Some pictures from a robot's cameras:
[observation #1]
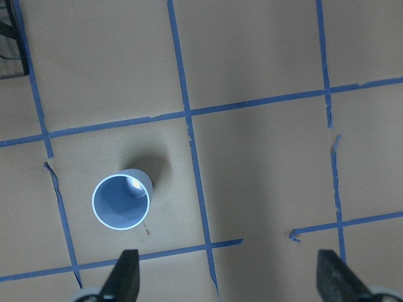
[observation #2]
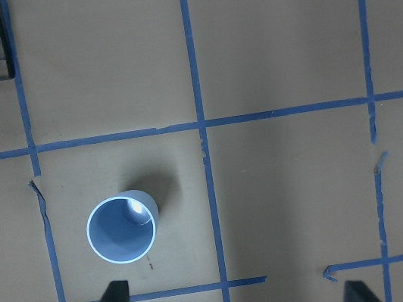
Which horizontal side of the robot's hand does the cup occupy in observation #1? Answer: left
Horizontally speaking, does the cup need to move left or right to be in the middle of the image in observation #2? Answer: right
